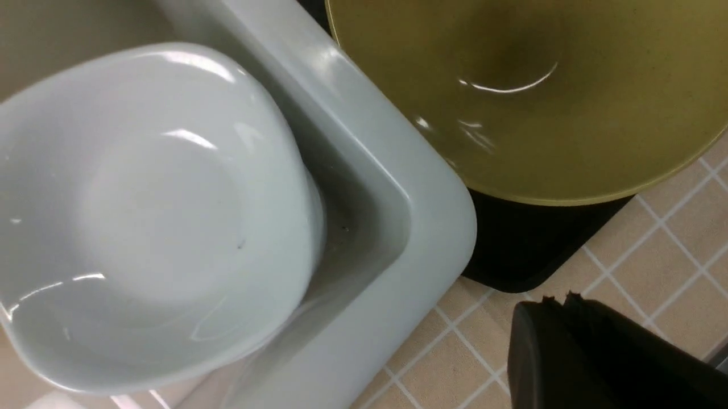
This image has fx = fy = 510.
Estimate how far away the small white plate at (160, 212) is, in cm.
19.3
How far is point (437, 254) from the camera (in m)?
0.175
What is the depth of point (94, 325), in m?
0.202
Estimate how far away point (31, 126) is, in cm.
19.9
